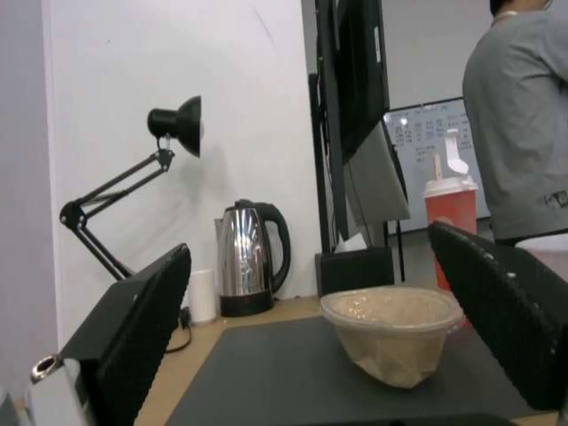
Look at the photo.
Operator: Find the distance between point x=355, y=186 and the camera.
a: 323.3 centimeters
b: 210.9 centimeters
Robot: b
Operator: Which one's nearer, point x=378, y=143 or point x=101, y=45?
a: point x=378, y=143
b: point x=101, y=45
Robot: b
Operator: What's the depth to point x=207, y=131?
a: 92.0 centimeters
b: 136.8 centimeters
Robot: a
